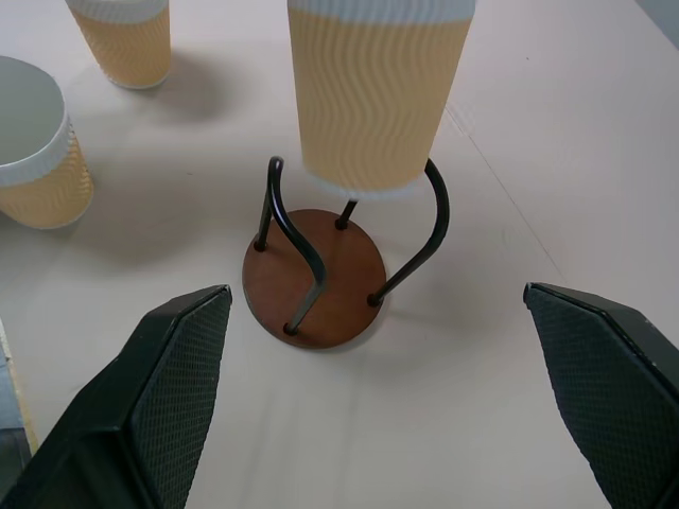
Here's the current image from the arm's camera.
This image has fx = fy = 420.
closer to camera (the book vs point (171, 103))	No book in view
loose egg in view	No
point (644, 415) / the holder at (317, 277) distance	0.134 meters
